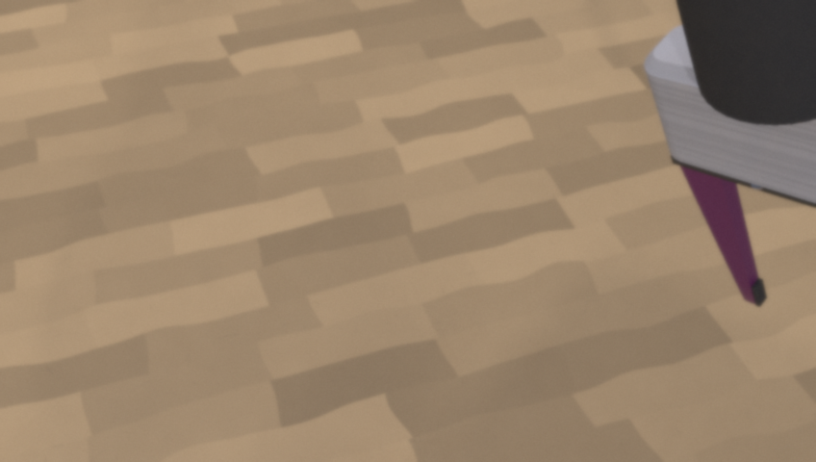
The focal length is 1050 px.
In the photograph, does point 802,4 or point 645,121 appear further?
point 645,121

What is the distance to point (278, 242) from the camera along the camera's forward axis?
2.363 feet

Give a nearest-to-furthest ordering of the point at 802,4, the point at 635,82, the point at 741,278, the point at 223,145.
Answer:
the point at 802,4 < the point at 741,278 < the point at 223,145 < the point at 635,82

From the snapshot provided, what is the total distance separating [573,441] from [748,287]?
14.8 cm

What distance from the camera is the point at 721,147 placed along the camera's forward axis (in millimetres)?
419

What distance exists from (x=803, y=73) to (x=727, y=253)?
0.550 ft

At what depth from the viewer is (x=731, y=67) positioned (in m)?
0.352

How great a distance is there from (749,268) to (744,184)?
0.251 feet

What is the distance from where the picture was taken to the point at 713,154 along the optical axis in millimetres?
426

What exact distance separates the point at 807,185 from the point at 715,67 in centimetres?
7.3

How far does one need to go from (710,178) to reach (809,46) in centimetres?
13.0

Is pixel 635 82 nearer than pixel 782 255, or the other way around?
pixel 782 255

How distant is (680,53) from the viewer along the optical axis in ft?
1.349

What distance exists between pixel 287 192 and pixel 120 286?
0.139m

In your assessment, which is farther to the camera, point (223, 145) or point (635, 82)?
point (635, 82)

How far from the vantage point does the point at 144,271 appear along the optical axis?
2.292 feet

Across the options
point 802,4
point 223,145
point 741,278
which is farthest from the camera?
point 223,145

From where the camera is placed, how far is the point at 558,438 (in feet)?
1.968

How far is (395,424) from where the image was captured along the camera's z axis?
607 millimetres

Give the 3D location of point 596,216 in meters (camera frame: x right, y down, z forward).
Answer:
(0.133, -0.011, 0.741)

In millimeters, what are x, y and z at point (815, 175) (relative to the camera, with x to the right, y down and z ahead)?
(152, -21, 391)

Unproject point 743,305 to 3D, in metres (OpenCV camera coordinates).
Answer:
(0.217, 0.048, 0.677)

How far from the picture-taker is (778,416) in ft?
2.007
